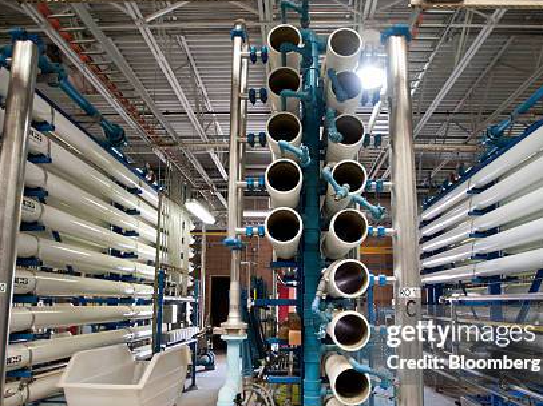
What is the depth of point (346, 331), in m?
1.936
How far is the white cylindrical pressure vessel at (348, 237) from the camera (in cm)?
214.3
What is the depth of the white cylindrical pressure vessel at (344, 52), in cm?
215.0
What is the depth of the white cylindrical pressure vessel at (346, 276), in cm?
206.6
